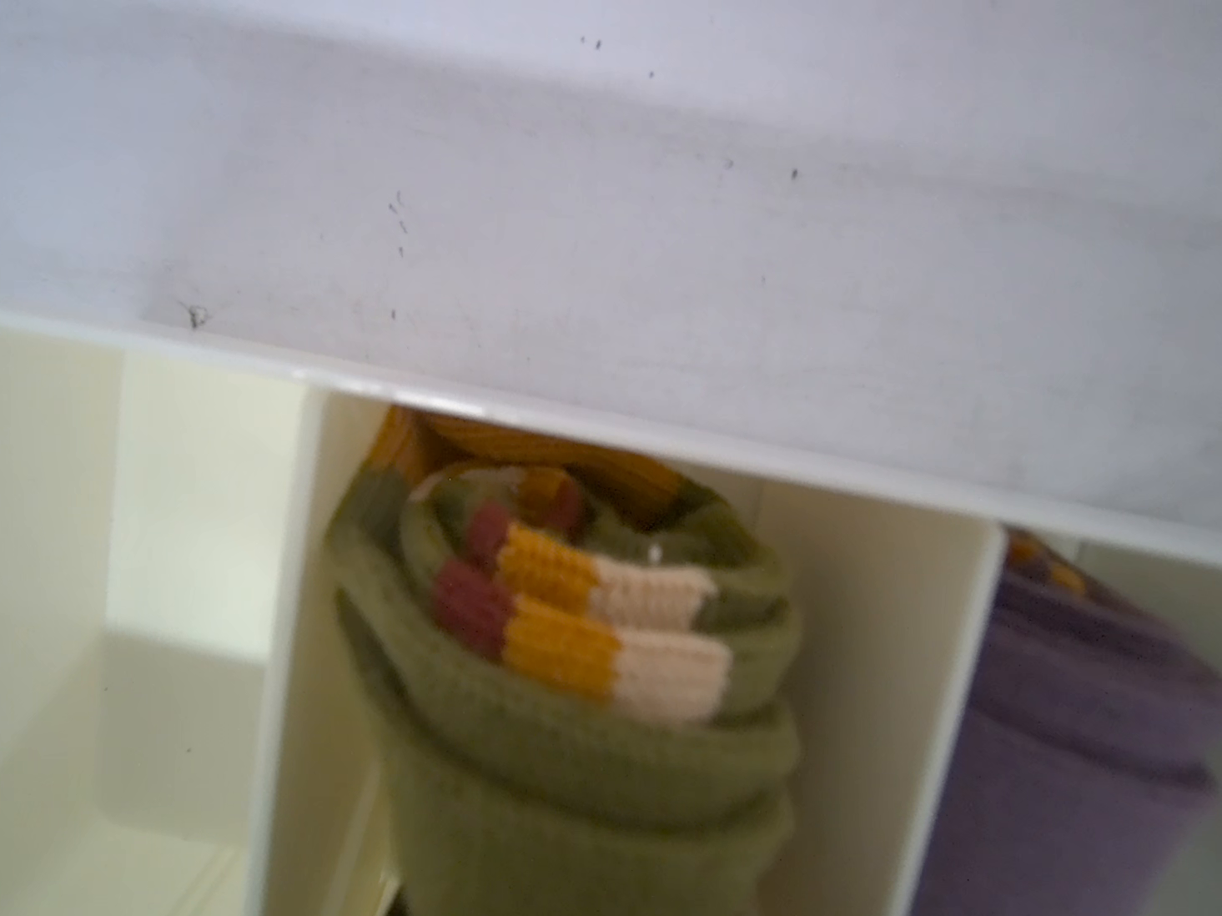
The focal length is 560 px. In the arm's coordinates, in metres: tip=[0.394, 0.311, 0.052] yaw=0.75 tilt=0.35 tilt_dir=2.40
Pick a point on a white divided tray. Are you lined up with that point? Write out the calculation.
White divided tray: at (82, 807)
Going straight down, the gripper lands at: (553, 685)
Offset right in the picture: about -0.115 m
Offset up in the picture: about -0.031 m
Picture right, in the arm's axes = (cos(yaw), sin(yaw)) = (cos(0.75), sin(0.75)) = (0.732, 0.682)
Picture up, in the arm's axes = (-sin(yaw), cos(yaw)) = (-0.682, 0.732)
Move = offset right * picture right + offset up * picture up = -0.115 * (0.732, 0.682) + (-0.031) * (-0.682, 0.732) = (-0.063, -0.101) m
Goal = tip + move = (0.394, 0.311) + (-0.063, -0.101) = (0.331, 0.210) m
Distance to move = sqrt((-0.063)^2 + (-0.101)^2) = 0.119 m
Lined up (within 0.02 m)? 0.119 >= 0.02, so no
